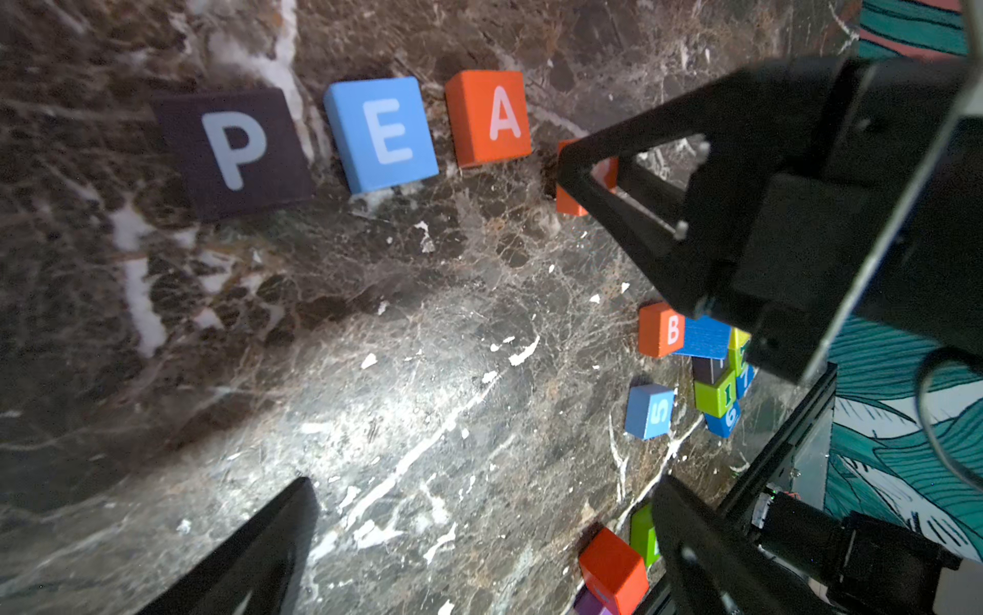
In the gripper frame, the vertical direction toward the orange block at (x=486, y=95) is up.
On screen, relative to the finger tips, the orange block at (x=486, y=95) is higher.
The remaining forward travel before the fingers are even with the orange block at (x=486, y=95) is 8.8 cm.
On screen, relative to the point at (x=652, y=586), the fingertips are higher.
